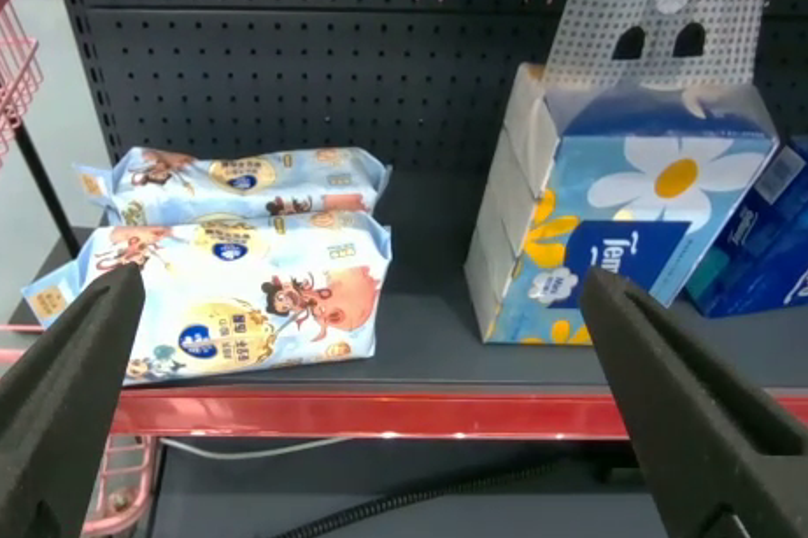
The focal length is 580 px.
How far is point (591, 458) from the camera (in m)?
0.859
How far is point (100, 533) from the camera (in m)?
0.763
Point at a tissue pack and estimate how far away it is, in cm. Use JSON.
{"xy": [265, 284], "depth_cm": 40.0}
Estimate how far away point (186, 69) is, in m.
0.578
